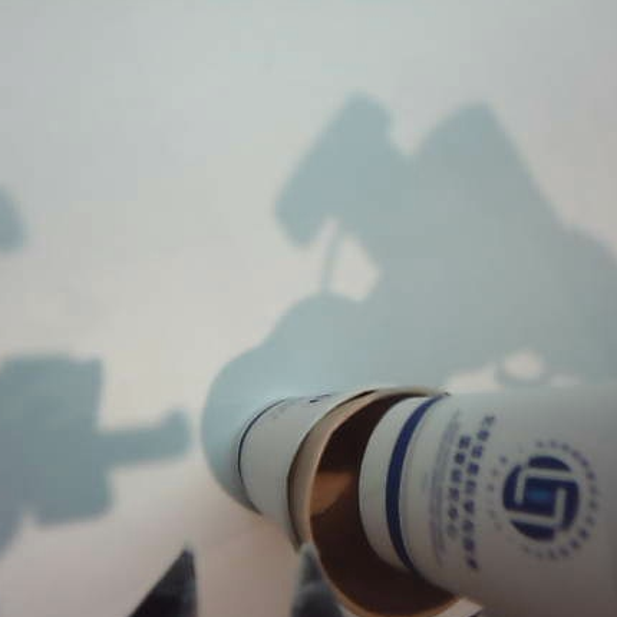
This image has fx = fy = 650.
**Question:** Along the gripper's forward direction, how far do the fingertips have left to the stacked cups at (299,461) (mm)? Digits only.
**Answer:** 97

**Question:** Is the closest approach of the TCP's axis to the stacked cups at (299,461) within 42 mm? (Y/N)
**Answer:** N

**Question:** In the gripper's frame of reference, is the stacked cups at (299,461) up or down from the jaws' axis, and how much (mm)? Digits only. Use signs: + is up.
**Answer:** -63

